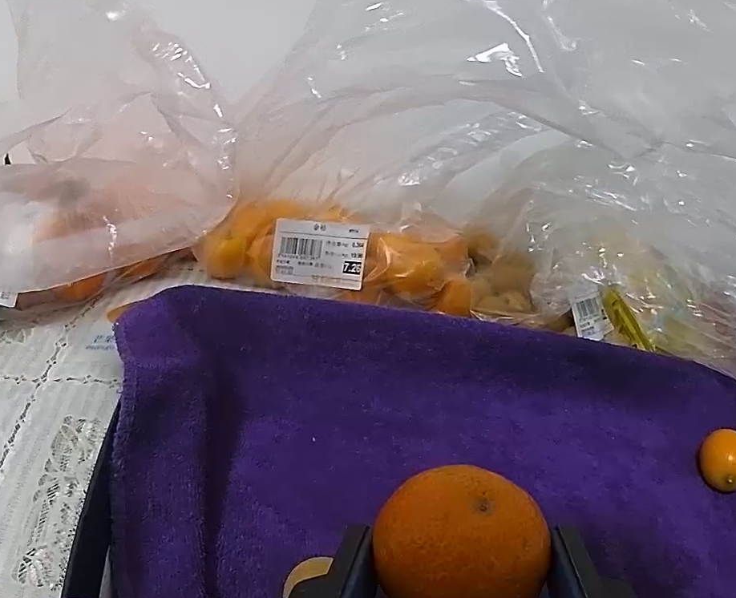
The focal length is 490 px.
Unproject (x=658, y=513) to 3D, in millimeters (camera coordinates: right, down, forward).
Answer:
(133, 95, 182)

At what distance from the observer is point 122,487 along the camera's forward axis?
0.425 feet

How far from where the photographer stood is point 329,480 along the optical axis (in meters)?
0.174

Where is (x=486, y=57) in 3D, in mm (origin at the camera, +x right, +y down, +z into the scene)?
(27, -66, 118)

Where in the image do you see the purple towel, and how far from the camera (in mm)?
(438, 418), 214 mm

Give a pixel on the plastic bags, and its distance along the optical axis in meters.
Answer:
(495,121), 0.220 meters

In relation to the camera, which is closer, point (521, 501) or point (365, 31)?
point (521, 501)

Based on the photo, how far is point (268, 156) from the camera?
195mm

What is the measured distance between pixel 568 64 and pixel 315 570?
153 mm

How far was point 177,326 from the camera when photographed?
0.611ft

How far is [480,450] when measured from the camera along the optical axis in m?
0.202

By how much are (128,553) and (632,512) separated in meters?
0.202

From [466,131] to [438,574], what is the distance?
198 mm

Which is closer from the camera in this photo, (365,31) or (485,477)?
(485,477)

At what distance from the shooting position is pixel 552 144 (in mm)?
242

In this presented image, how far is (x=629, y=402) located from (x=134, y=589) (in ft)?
0.833

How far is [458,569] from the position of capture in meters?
0.087

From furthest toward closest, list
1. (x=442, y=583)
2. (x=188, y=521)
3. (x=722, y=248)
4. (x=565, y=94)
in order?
(x=722, y=248), (x=188, y=521), (x=565, y=94), (x=442, y=583)

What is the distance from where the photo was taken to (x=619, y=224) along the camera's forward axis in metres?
0.241
